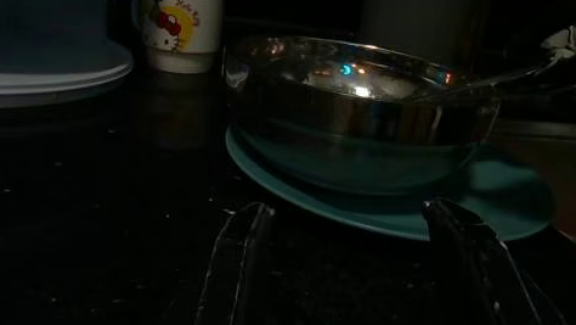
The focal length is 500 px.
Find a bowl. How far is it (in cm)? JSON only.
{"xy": [345, 117], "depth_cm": 25.0}
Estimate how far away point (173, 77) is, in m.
0.488
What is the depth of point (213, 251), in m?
0.089
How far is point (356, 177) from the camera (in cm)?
27.2
